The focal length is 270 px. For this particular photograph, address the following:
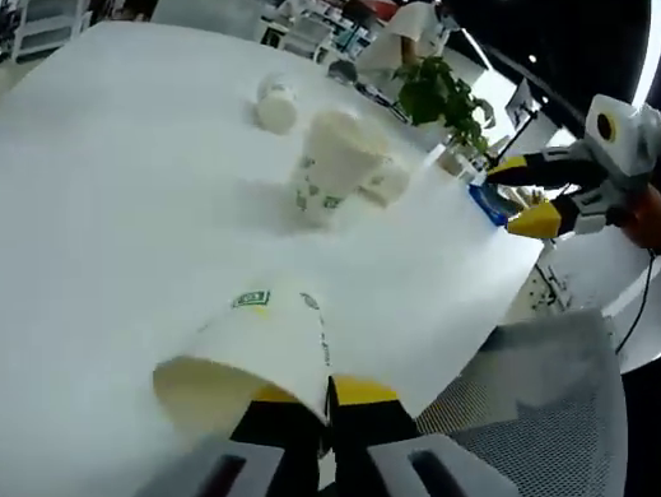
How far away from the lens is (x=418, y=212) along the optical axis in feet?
1.432

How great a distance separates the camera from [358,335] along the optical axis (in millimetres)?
214

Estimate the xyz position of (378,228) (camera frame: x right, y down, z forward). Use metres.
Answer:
(0.060, -0.025, 0.333)

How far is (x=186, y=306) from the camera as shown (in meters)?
0.156

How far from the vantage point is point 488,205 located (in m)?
0.749

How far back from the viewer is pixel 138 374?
4.45 inches

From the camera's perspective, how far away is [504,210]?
2.354 ft

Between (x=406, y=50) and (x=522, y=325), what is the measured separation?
4.850 ft

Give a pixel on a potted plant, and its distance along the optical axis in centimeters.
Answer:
(437, 88), 65.9 centimeters

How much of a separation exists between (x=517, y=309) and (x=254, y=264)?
3564 mm

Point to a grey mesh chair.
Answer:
(543,413)

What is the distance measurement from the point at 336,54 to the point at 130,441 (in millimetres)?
3546

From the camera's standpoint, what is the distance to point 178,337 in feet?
0.465

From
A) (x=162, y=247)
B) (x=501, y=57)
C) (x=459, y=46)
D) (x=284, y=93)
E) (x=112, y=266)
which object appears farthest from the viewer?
(x=459, y=46)

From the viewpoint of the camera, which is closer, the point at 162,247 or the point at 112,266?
the point at 112,266

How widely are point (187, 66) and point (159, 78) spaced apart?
106mm

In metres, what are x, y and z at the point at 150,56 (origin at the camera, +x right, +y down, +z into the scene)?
(-0.368, -0.401, 0.358)

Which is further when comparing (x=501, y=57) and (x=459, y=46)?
(x=459, y=46)

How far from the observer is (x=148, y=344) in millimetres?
127
